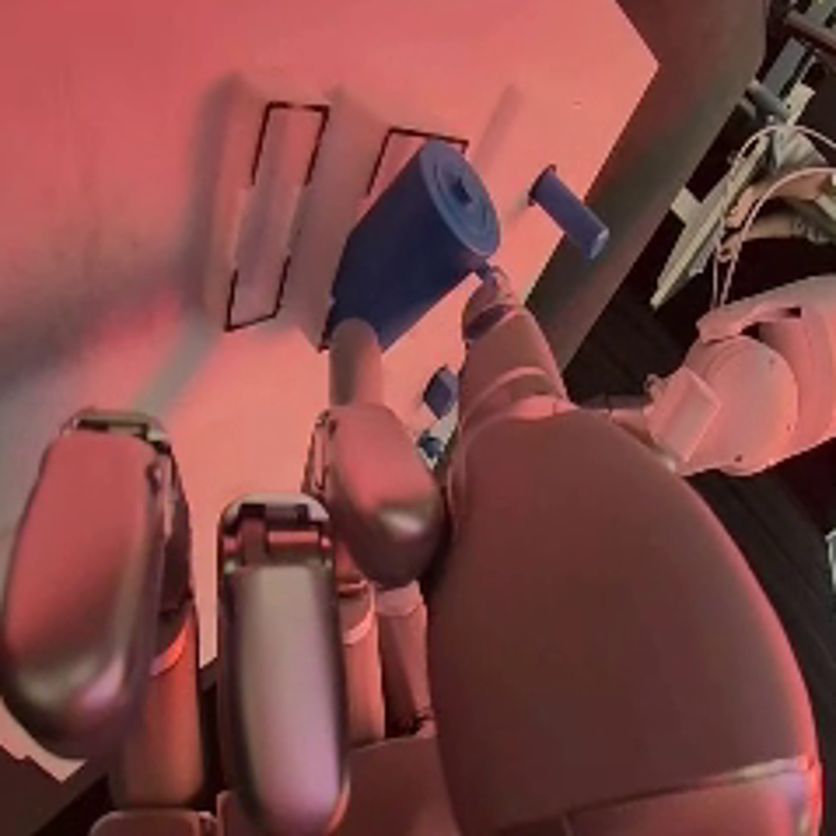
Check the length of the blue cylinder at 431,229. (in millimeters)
59mm
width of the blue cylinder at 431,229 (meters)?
0.029m
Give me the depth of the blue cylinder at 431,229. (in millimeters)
118mm
